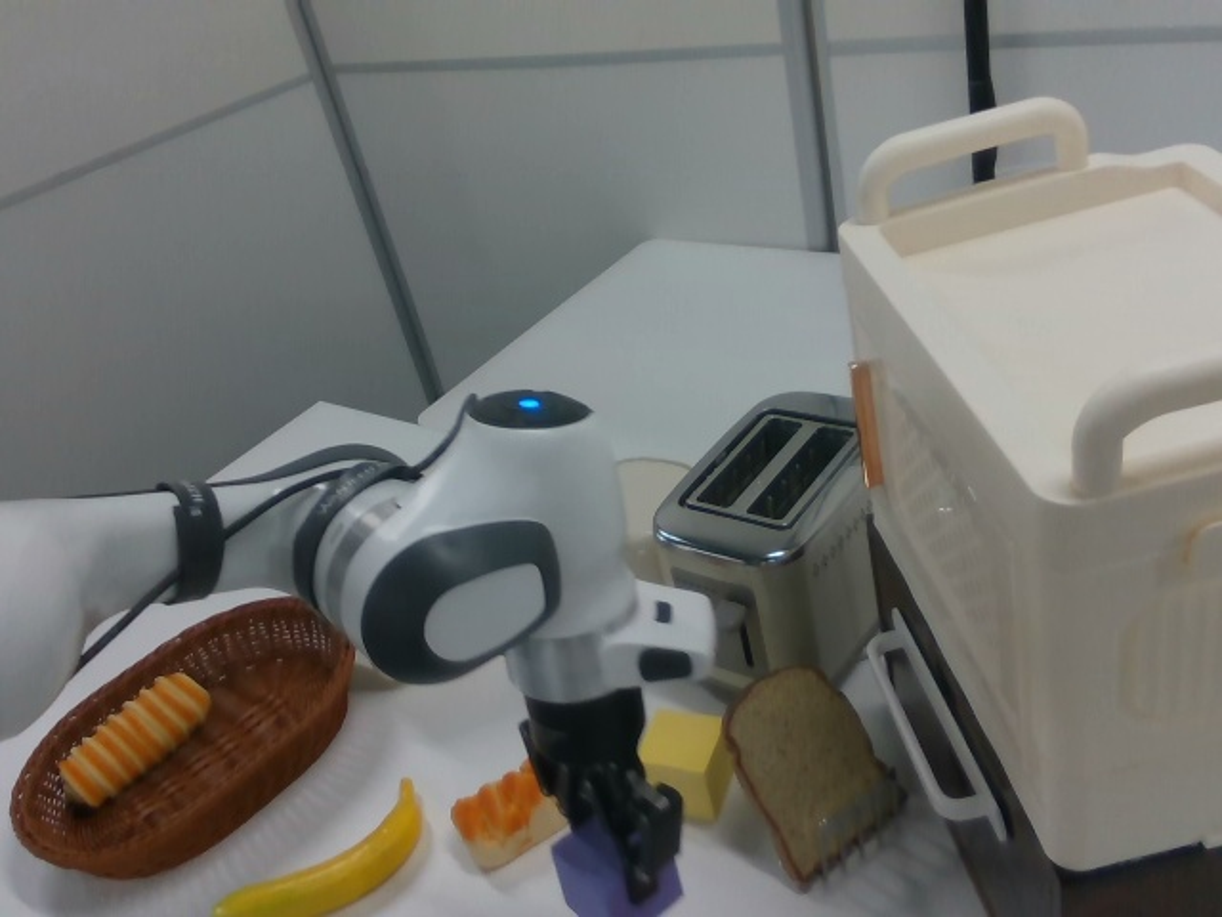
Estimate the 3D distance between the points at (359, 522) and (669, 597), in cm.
20.2
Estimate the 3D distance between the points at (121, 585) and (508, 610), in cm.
19.9
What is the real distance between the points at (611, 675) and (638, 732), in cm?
6.7
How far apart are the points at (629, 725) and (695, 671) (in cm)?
6.4
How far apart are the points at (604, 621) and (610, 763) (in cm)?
10.3
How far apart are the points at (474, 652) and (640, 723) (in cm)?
16.4
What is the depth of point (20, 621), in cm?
47.5
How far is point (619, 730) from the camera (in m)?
0.709
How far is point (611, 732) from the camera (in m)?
0.706
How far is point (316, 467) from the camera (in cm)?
67.9
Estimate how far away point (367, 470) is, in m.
0.665
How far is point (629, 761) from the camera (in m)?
0.721
